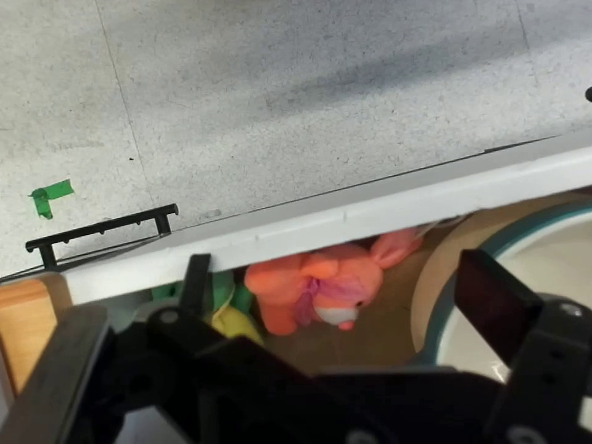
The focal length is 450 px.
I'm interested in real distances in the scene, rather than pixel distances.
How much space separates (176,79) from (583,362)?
29.36 inches

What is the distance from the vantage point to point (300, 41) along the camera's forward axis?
2.377 ft

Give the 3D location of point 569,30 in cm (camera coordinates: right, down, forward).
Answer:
(40.1, -28.2, 69.5)

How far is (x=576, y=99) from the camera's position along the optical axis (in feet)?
2.300

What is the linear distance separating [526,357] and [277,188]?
0.658 metres

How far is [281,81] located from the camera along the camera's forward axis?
0.732 meters

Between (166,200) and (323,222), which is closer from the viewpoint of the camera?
(323,222)

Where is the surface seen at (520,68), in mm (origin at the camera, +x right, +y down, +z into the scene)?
(336, -231, 704)

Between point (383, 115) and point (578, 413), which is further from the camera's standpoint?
point (383, 115)

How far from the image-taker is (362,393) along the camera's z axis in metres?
0.087

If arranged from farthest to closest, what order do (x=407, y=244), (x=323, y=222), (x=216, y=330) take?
(x=407, y=244), (x=323, y=222), (x=216, y=330)

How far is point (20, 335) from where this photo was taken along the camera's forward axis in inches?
6.19

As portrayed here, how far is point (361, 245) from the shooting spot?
0.207 meters

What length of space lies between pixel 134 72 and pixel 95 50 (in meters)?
0.077

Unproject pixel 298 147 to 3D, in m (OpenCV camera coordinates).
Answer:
(0.004, -0.122, 0.738)

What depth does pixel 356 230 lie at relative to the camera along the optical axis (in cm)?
16.0

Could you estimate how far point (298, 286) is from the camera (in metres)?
0.203

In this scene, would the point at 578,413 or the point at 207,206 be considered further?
the point at 207,206

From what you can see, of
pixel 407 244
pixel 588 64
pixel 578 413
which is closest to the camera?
pixel 578 413

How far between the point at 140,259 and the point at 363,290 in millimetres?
96

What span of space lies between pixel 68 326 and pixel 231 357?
3.9 cm

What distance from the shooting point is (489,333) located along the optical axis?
14.6 centimetres

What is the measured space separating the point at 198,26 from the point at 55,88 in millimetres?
272
